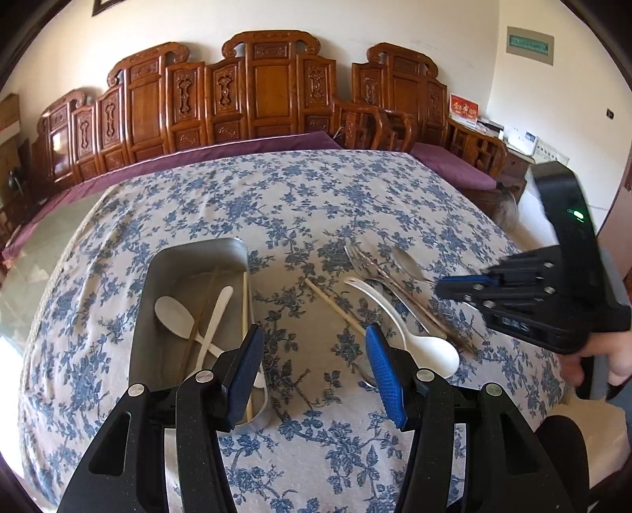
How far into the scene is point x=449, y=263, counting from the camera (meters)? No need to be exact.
~0.35 m
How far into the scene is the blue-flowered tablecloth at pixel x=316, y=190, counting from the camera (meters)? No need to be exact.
~0.48 m
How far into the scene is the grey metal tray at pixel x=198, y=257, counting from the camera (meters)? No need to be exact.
~0.28 m
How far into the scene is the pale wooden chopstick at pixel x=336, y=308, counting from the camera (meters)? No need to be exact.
~0.28 m
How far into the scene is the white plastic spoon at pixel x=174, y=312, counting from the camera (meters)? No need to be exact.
~0.24 m
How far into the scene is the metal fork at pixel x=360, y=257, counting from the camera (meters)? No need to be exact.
~0.35 m
